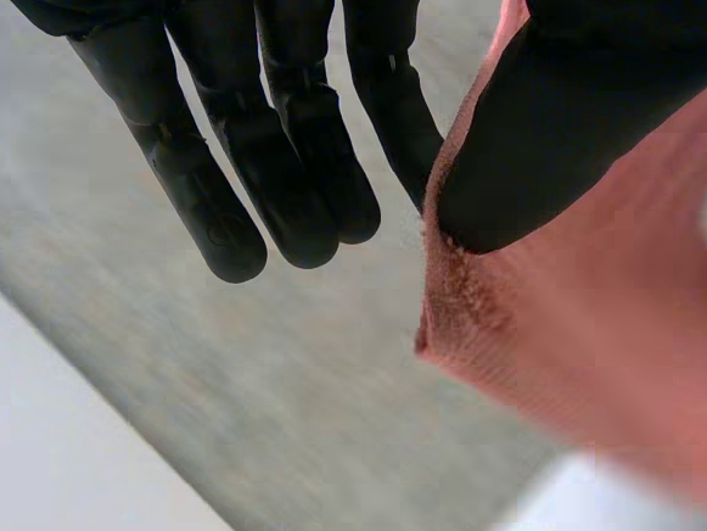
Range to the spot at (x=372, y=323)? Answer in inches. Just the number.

22.5

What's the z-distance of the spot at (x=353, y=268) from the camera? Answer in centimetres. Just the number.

57.7

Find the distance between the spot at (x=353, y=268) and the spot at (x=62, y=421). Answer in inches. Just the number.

14.6

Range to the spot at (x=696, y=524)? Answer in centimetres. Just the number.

35.5

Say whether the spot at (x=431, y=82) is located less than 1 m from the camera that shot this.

Yes

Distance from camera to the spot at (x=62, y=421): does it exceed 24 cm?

Yes

